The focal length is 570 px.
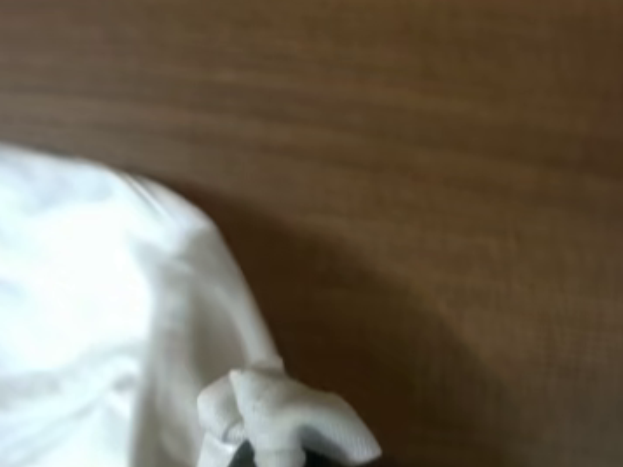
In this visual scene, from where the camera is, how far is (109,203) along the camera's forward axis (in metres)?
0.22

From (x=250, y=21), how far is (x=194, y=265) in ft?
0.33

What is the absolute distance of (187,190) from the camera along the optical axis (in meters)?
0.23

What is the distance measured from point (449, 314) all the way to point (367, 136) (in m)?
0.07

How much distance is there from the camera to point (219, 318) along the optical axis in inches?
8.34

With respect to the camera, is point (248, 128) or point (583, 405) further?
point (248, 128)

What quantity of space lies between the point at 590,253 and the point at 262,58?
5.62 inches

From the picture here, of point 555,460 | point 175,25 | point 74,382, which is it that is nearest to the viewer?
point 555,460

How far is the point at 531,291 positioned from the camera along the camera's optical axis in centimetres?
20.2

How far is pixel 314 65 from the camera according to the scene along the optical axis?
22.5cm

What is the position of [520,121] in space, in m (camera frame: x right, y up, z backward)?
(0.076, 0.041, -0.210)

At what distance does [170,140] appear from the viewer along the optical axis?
0.23 metres

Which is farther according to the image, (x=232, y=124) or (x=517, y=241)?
(x=232, y=124)

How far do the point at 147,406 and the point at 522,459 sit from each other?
0.14 metres

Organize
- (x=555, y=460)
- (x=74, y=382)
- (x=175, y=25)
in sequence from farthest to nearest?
(x=175, y=25) → (x=74, y=382) → (x=555, y=460)

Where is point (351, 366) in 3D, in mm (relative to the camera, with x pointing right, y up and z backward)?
(15, -49, -207)

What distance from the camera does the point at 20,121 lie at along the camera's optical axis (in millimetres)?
241

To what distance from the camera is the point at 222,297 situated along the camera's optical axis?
213 millimetres

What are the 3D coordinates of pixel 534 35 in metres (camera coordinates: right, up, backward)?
(0.082, 0.073, -0.214)

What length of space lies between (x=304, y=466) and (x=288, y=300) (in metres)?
0.14

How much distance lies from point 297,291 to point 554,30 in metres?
0.14

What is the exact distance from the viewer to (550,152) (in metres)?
0.21
